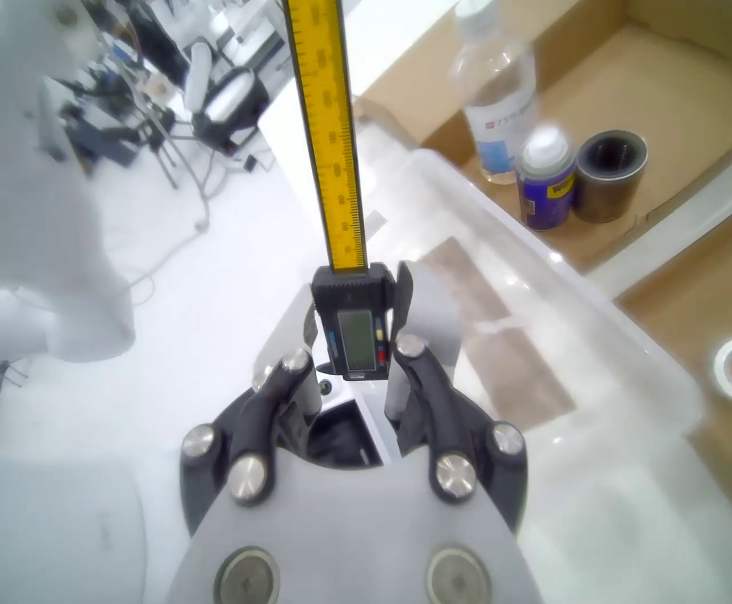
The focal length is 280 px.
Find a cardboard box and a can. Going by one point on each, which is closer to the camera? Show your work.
Cardboard box: pixel (606, 72), depth: about 28.3 cm
Can: pixel (547, 160), depth: about 19.9 cm
Compare the depths: 19.9 < 28.3
Answer: can
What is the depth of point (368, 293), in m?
0.11
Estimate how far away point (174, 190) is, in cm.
278.9
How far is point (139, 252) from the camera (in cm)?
272.8
